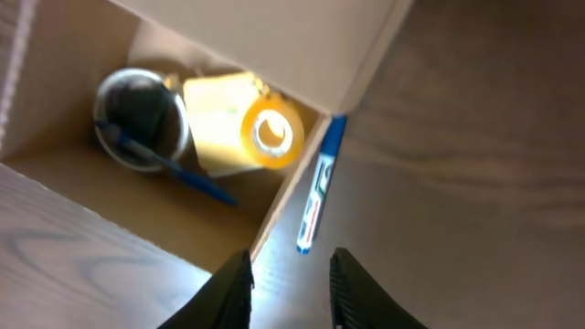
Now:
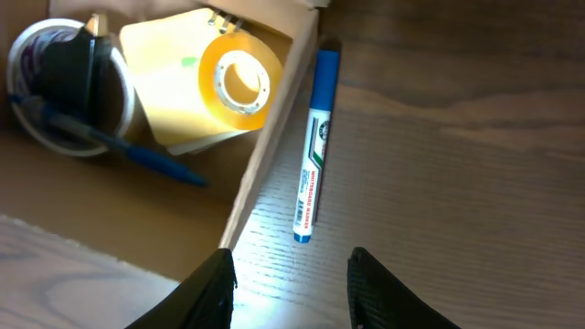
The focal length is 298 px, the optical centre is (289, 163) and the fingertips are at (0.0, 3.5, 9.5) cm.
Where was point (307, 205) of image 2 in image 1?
[310, 225]
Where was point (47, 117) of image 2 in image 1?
[120, 140]
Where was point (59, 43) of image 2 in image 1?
[139, 89]
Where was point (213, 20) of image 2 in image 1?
[254, 82]
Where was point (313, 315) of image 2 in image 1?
[304, 310]
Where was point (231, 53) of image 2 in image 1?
[266, 111]
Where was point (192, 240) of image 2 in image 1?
[219, 244]
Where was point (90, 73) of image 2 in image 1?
[158, 113]
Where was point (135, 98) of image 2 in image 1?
[189, 132]
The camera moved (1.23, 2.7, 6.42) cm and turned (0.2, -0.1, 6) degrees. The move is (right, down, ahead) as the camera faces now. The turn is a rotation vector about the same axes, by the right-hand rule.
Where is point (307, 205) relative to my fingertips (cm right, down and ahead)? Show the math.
Match in image 1: (310, 225)
Lens distortion: small
Corrected for the turn = (310, 225) rotated by (-0.2, 0.1, -6) degrees = (317, 224)
Parallax in y = 224 - 205 = 19 px
Pixels from centre = 224 - 163 = 61 px
Depth = (focal length · move down - pixels from centre · move ahead) / parallax = (298 · 2.7 - 61 · 6.42) / 19 = (804.6 - 391.62) / 19 = 412.98 / 19 = 21.7 cm
Right of the camera = (x - centre x) · depth / focal length = (307 - 289) · 21.7 / 298 = 1.3 cm
Down from the camera = (y - centre y) · depth / focal length = (205 - 163) · 21.7 / 298 = 3.1 cm
From the fingertips = (right, down, depth) - fingertips = (1.3, 3.1, 21.7) - (0.0, 3.5, 9.5) = (1.3, -0.4, 12.2) cm
If I closed now, would that point be between the fingertips? no
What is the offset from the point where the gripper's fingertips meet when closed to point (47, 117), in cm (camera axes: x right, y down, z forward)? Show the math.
Match in image 1: (120, 140)
Lens distortion: small
Corrected for the turn = (120, 140) rotated by (-0.2, 0.1, -6) degrees = (119, 159)
Parallax in x = 119 - 47 = 72 px
Pixels from centre = 119 - 289 = -170 px
Depth = (focal length · move right - pixels from centre · move ahead) / parallax = (298 · 1.23 - (-170) · 6.42) / 72 = (366.54 - (-1091.4)) / 72 = 1457.94 / 72 = 20.2 cm
Right of the camera ≈ -16.7 cm
Down from the camera ≈ -3.2 cm
From the fingertips = (right, down, depth) - fingertips = (-16.7, -3.2, 20.2) - (0.0, 3.5, 9.5) = (-16.7, -6.7, 10.7) cm
If I closed now, would that point be between the fingertips? no
